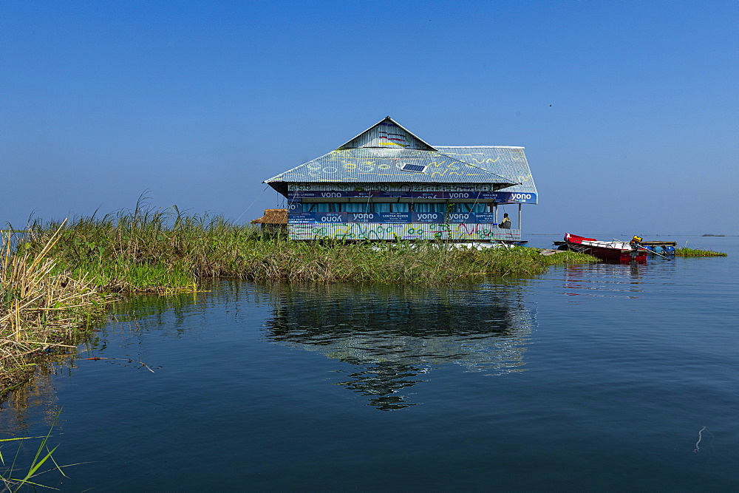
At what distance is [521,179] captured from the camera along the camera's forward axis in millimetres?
35969

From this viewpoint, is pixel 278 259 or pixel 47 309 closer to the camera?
pixel 47 309

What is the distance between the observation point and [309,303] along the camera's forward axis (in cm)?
1527

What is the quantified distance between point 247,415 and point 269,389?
3.26ft

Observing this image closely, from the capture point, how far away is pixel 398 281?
66.4 feet

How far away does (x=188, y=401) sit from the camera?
6578 millimetres

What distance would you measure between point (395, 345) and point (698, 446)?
5.29 meters

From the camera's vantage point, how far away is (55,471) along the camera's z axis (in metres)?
4.66

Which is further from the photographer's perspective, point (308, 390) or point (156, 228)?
point (156, 228)

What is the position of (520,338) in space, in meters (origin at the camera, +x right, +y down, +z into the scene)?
(2.92, 1.77, 10.66)

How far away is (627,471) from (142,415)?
16.1 feet

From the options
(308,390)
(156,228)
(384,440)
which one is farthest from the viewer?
(156,228)

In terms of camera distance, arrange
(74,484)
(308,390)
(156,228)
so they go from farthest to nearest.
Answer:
1. (156,228)
2. (308,390)
3. (74,484)

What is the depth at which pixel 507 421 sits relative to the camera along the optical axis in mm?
5902

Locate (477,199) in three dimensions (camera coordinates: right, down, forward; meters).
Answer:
(6.35, -2.77, 32.34)

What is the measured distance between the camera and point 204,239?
20344 mm

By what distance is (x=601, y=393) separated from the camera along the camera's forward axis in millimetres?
6930

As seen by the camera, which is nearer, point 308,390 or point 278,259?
point 308,390

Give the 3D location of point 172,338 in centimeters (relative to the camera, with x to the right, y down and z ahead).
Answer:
(-368, 173, 1030)

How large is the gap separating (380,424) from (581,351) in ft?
16.7

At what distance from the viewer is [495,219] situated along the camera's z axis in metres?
32.7

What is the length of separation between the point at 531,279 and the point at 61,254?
1777cm

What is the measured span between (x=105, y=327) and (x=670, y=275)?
25759 millimetres
